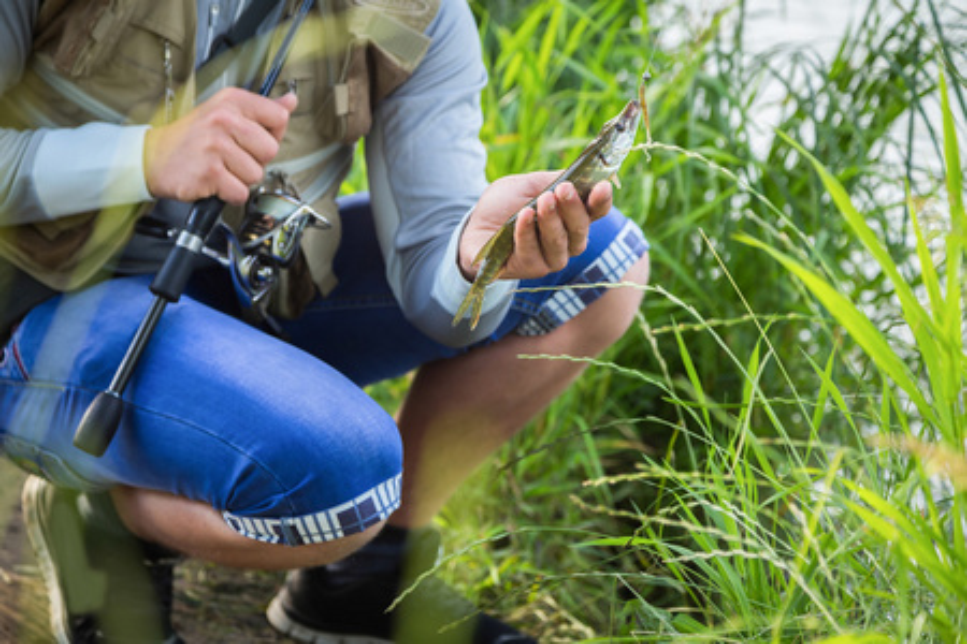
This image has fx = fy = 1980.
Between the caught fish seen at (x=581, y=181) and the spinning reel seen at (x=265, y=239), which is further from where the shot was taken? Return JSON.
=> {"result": "spinning reel"}
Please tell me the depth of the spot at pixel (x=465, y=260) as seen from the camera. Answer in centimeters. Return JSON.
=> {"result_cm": 141.6}
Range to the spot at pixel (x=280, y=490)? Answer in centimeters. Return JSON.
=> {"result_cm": 134.6}
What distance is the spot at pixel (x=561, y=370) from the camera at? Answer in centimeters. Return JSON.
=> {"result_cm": 159.0}
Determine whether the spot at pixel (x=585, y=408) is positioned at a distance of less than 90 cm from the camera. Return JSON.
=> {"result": false}
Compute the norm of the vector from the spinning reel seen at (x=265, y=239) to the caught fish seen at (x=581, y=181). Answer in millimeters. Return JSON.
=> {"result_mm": 297}
